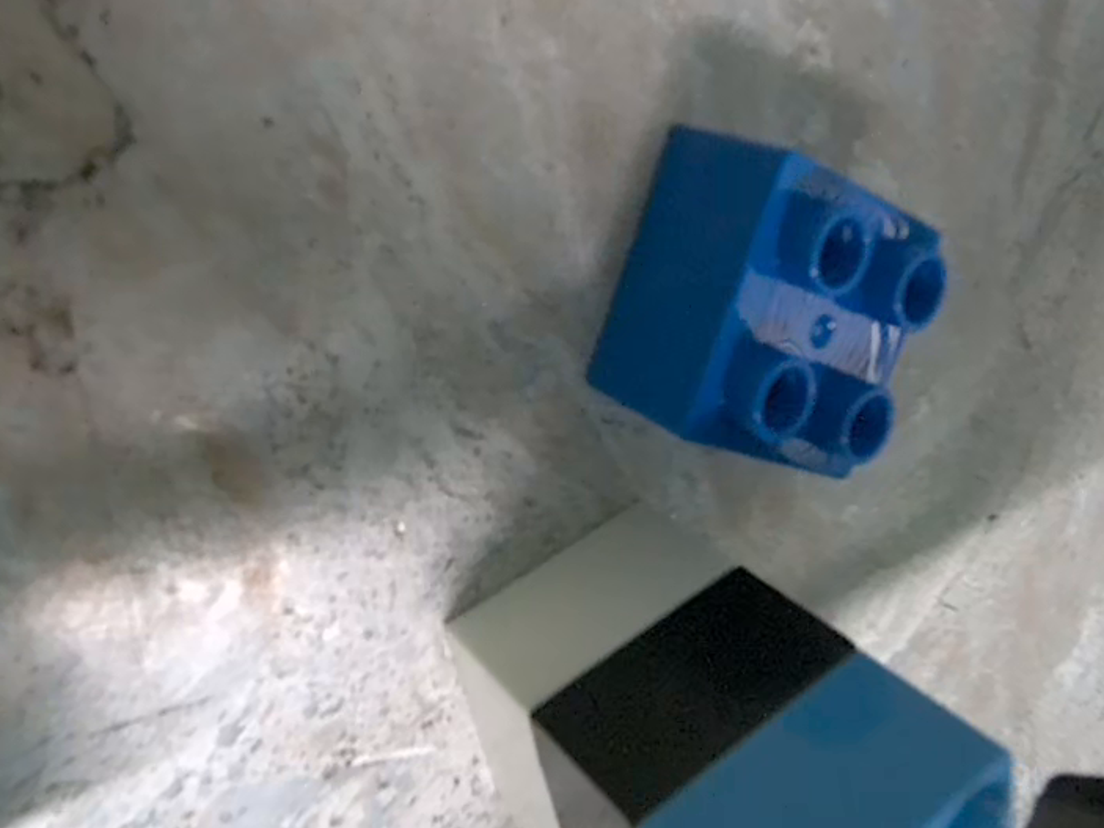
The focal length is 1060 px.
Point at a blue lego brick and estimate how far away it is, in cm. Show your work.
Position in the image: (782, 280)
Edge pixels: (628, 256), (902, 351)
Size in the image = sqrt((902 - 628)**2 + (351 - 256)**2) = 290 px
Real size ~ 3.4 cm
Depth = focal length * real size / size in the image = 1060 * 3.4 / 290 = 12.4 cm
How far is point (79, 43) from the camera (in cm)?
8.6
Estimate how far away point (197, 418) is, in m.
0.102
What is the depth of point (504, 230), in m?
0.114
